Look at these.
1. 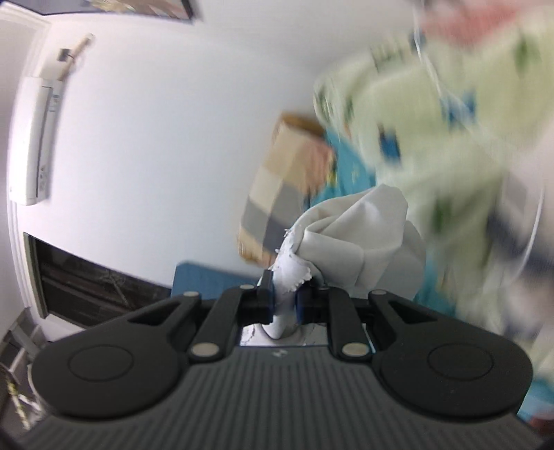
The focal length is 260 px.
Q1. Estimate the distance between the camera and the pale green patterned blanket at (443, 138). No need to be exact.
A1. 0.3m

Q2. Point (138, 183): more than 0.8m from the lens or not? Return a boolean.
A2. true

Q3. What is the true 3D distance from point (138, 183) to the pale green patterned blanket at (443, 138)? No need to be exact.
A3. 1.6m

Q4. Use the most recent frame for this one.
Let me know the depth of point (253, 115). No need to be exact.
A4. 1.4m

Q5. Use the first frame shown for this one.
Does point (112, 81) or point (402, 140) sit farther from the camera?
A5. point (112, 81)

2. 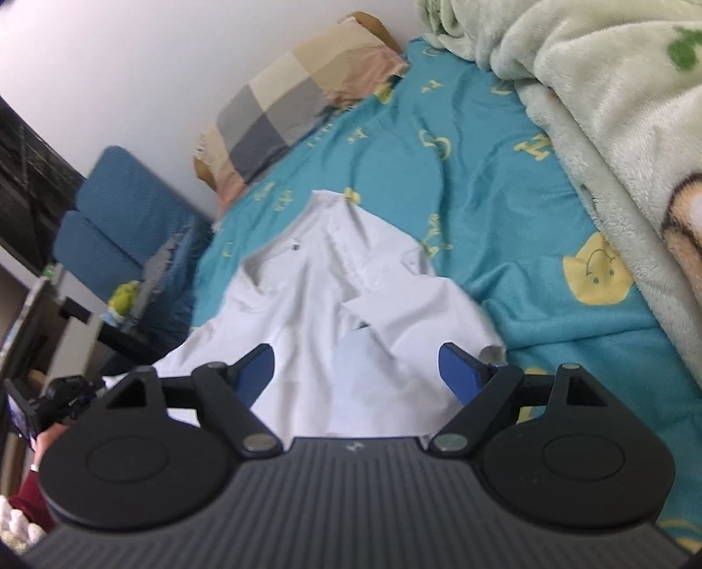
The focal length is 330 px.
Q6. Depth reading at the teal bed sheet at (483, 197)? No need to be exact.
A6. 0.4m

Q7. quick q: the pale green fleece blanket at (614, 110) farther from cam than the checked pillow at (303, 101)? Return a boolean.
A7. false

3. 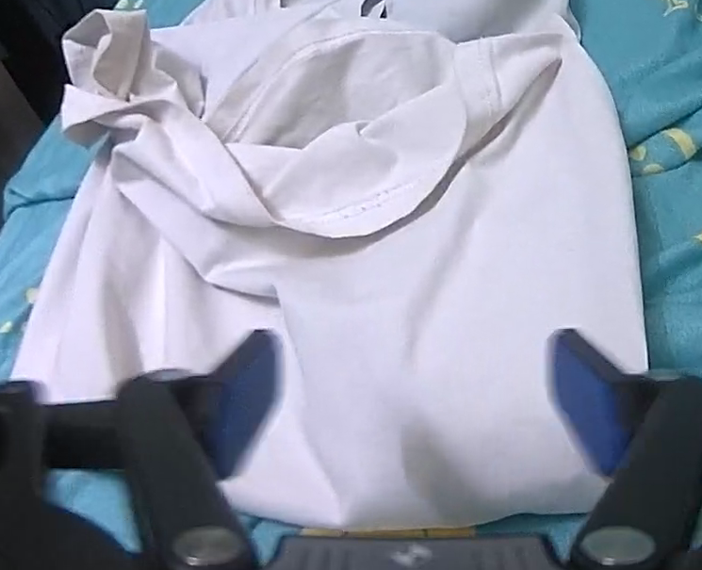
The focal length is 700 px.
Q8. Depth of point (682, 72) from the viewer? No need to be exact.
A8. 0.3m

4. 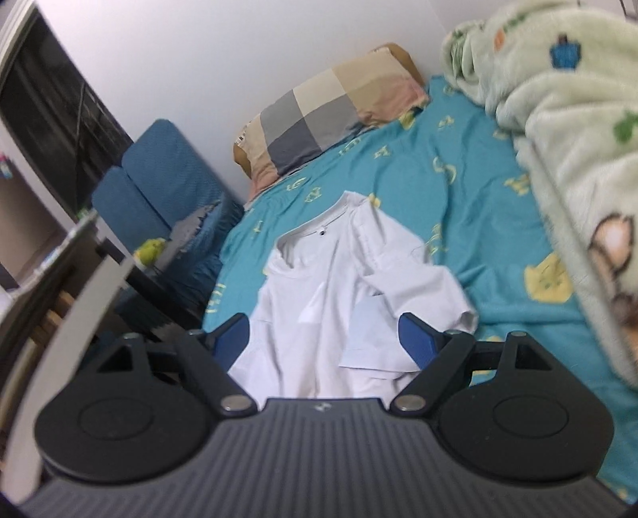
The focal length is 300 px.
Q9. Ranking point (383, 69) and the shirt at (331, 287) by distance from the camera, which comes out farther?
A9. point (383, 69)

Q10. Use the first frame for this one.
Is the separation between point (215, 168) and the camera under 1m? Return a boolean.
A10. false

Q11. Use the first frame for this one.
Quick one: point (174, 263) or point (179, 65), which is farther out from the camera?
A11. point (174, 263)

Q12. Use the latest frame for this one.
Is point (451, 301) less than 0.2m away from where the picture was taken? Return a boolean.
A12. false

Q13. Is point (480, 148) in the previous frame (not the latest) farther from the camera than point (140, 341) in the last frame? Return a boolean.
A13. true

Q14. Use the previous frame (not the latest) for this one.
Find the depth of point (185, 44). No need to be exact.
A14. 0.4m

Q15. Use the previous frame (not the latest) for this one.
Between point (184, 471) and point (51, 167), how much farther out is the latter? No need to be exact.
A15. 0.4m

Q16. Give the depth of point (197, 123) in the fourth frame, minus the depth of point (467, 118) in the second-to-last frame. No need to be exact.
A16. 1.0m

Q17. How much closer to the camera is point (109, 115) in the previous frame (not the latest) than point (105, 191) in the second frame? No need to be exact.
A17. 0.7m

